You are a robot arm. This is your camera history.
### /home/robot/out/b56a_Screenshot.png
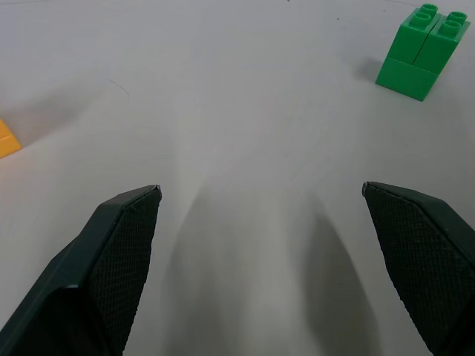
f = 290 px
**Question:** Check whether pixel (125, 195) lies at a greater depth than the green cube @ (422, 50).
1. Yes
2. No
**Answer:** 2. No

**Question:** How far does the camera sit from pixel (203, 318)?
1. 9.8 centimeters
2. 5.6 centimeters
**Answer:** 1. 9.8 centimeters

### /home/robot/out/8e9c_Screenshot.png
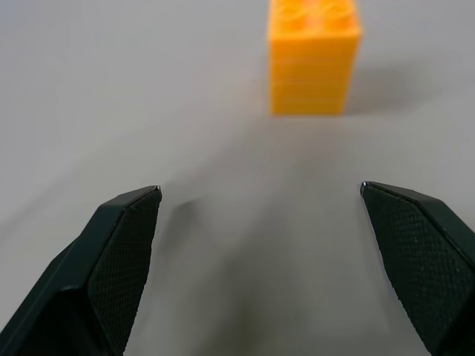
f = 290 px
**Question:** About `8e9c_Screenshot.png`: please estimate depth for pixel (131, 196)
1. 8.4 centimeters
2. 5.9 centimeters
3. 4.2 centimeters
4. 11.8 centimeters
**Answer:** 1. 8.4 centimeters

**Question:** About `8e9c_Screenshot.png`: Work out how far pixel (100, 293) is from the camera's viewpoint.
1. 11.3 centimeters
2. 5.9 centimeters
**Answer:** 2. 5.9 centimeters

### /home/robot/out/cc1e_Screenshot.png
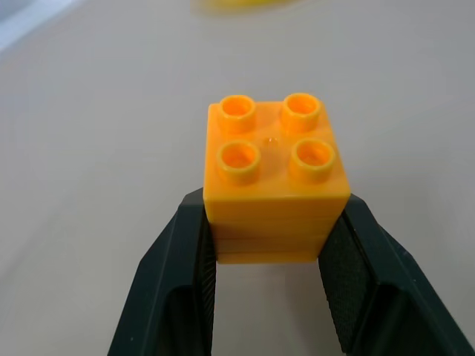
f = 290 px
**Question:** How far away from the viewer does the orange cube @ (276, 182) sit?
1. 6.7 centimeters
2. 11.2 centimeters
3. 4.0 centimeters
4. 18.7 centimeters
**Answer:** 1. 6.7 centimeters

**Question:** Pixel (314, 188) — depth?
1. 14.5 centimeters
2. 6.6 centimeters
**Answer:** 2. 6.6 centimeters

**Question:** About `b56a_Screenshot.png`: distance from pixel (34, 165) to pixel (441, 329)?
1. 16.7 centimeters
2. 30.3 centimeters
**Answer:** 1. 16.7 centimeters

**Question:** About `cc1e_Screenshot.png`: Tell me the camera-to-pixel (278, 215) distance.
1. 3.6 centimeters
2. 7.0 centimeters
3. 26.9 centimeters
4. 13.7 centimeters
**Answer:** 2. 7.0 centimeters

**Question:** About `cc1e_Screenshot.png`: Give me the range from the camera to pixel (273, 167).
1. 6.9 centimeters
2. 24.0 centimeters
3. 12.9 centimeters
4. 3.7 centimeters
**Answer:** 1. 6.9 centimeters

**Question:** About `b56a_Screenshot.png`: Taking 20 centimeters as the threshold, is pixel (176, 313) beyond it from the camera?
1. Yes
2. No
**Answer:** 2. No

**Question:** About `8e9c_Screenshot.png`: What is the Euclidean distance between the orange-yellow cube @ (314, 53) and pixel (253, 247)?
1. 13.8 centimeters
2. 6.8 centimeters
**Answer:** 2. 6.8 centimeters

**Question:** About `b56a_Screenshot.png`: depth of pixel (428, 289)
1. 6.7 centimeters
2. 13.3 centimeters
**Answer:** 1. 6.7 centimeters

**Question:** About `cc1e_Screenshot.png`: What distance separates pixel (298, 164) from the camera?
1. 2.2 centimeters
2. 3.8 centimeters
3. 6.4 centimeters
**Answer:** 3. 6.4 centimeters

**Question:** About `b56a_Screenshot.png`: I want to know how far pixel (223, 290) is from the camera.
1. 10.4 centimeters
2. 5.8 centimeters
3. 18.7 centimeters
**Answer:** 1. 10.4 centimeters

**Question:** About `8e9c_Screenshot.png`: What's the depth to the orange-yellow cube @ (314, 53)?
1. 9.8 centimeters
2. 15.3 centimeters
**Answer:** 1. 9.8 centimeters

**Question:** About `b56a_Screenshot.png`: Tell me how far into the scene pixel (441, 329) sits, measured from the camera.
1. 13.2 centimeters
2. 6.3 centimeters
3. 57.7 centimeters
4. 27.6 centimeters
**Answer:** 2. 6.3 centimeters

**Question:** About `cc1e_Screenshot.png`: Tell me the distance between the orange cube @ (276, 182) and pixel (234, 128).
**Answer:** 1.8 centimeters

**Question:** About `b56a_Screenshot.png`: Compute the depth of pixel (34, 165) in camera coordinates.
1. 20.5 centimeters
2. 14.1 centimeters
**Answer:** 2. 14.1 centimeters

